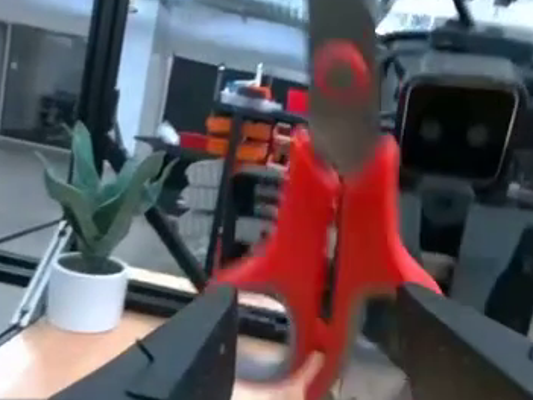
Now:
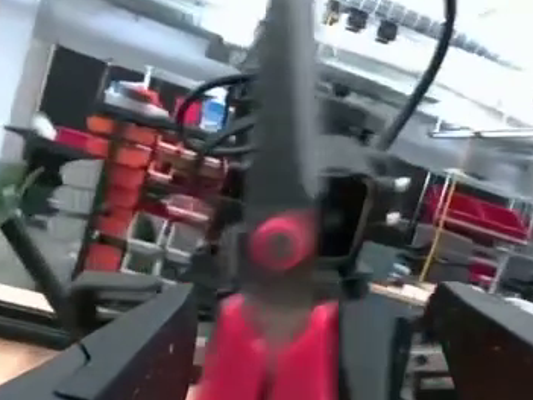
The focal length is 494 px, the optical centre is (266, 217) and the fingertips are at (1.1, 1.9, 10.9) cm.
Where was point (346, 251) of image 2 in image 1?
[492, 173]
